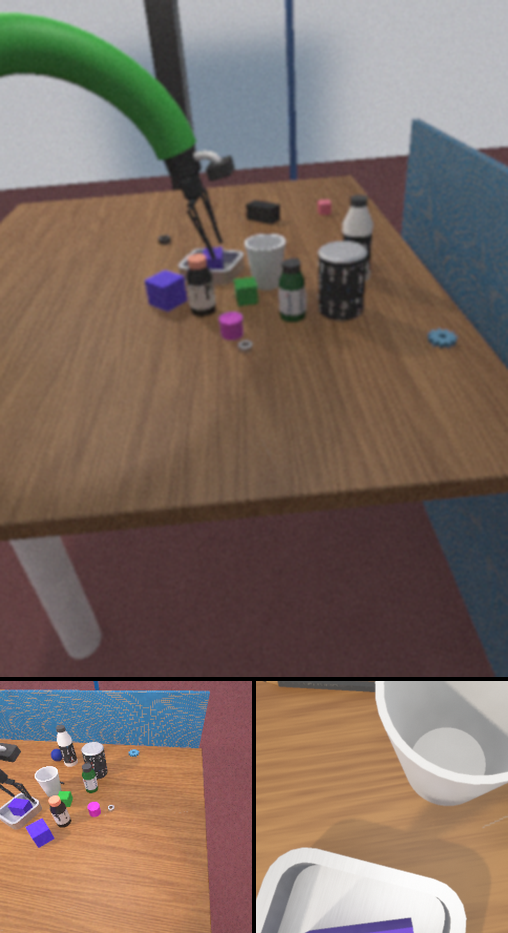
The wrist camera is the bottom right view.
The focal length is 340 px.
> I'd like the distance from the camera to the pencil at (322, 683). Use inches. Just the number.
8.3
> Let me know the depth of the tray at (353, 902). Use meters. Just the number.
0.185
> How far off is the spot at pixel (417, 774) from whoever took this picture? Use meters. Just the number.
0.135
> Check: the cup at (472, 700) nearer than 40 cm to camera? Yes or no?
Yes.
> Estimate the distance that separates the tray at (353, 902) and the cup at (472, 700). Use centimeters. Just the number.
12.4
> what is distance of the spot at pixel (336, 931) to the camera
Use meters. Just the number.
0.162
